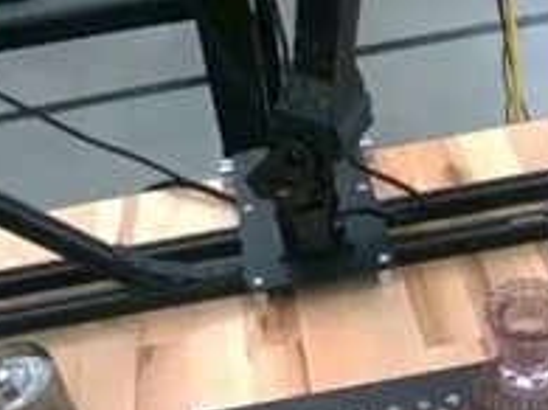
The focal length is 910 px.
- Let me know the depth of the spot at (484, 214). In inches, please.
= 33
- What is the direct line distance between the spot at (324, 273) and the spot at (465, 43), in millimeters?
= 2231
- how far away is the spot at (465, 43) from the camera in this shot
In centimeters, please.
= 287
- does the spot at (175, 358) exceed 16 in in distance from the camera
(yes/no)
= Yes
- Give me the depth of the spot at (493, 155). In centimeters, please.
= 91
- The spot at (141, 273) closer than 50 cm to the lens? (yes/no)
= No
